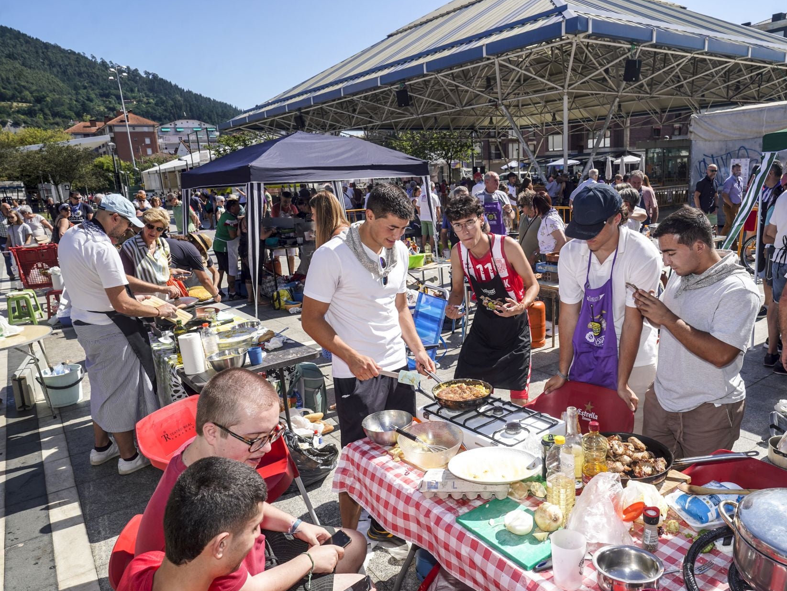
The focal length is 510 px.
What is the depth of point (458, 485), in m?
2.00
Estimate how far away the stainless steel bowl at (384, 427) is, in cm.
258.2
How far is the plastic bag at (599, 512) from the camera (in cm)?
177.8
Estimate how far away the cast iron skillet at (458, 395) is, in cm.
260.9
